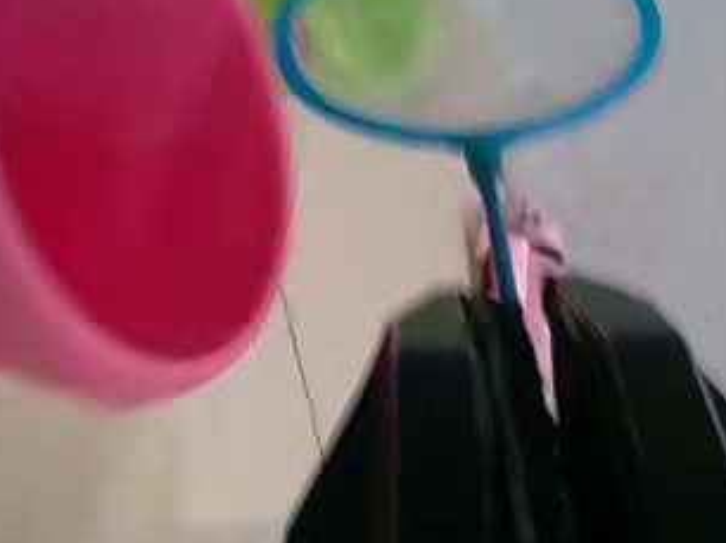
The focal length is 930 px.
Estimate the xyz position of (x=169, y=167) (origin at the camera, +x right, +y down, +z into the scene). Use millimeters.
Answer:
(-46, -25, 224)

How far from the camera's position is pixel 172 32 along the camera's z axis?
0.213 metres

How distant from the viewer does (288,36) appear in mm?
170

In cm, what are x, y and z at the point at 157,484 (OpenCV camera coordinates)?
(-6.5, 6.8, 29.9)

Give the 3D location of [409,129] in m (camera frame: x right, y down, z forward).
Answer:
(0.008, -0.025, 0.165)

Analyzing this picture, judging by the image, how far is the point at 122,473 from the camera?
28.9 centimetres

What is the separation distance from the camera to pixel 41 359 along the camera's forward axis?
15.4 cm

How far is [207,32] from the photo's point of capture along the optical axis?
8.39 inches

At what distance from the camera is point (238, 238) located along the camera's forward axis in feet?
0.704

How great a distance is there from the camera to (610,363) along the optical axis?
6.8 centimetres

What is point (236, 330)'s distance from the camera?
199 mm

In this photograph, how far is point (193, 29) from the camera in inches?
8.39
